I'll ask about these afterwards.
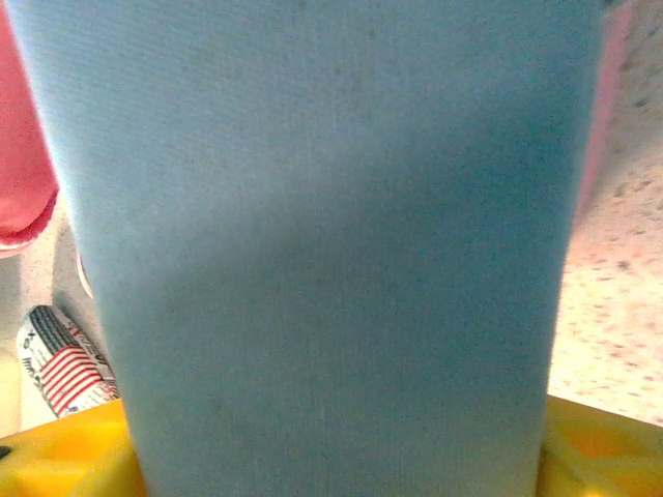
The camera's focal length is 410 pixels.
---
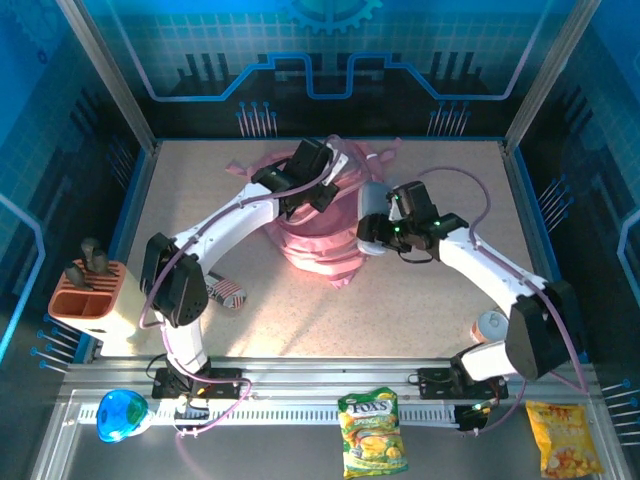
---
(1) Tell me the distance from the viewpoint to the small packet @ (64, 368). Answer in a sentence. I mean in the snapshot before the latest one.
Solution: From the look of it, the small packet @ (64, 368) is 369 mm from the camera.
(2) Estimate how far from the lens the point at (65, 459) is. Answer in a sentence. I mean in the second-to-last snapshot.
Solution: The point at (65, 459) lies at roughly 64 mm from the camera.
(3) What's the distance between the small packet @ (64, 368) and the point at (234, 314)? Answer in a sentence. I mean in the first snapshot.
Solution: The distance separating the small packet @ (64, 368) and the point at (234, 314) is roughly 405 mm.
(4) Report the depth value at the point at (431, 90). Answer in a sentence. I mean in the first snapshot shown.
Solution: From where the picture was taken, the point at (431, 90) is about 48 mm away.
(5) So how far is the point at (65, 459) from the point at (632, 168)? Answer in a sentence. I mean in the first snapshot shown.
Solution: The segment joining the point at (65, 459) and the point at (632, 168) has a length of 209 mm.
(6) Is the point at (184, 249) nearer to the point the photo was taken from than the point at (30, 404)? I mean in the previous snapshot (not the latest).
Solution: Yes.
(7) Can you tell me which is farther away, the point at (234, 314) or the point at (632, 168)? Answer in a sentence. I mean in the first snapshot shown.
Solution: Comparing how far the point at (234, 314) and the point at (632, 168) are from the camera, the farther is the point at (632, 168).
